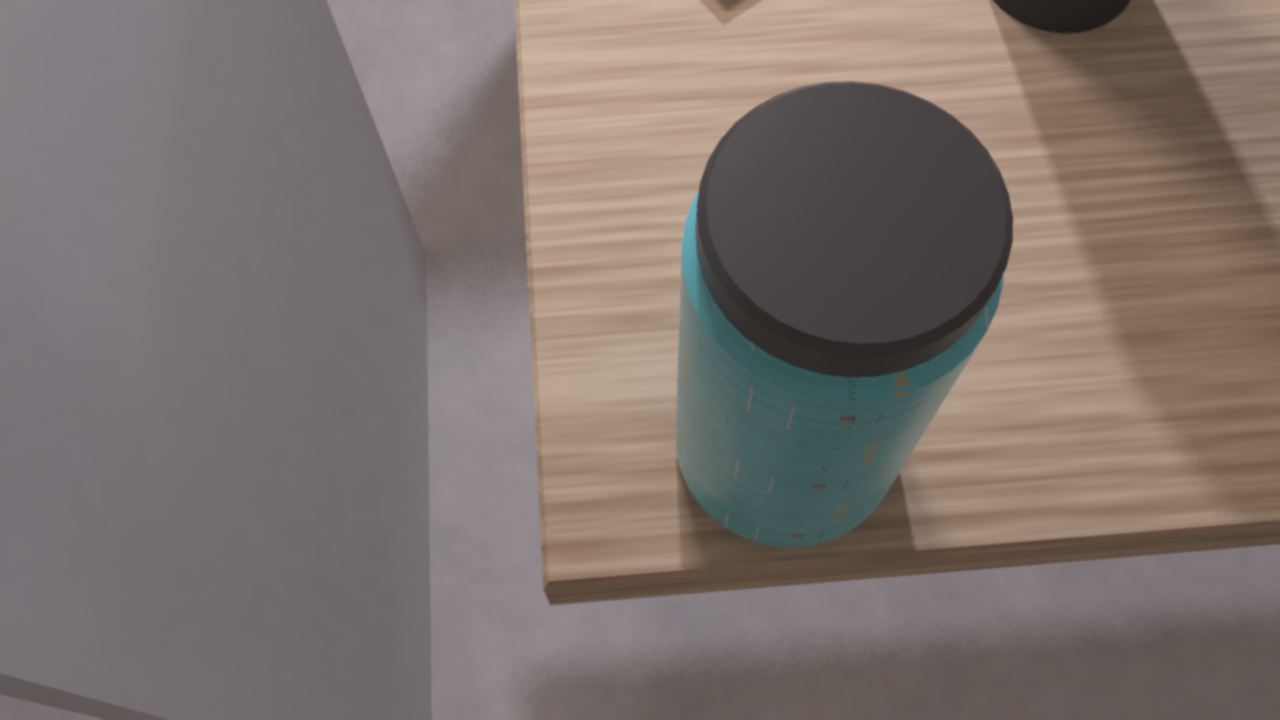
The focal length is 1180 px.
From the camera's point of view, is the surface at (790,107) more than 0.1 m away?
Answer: yes
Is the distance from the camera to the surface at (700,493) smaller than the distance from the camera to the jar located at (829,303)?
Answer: no
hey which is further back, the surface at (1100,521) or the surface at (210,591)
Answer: the surface at (210,591)
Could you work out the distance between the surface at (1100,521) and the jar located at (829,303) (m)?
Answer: 0.185 m
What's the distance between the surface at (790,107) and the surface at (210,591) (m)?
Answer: 0.420 m
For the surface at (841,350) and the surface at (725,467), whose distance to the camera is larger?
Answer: the surface at (725,467)
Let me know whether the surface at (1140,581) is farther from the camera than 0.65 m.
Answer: yes
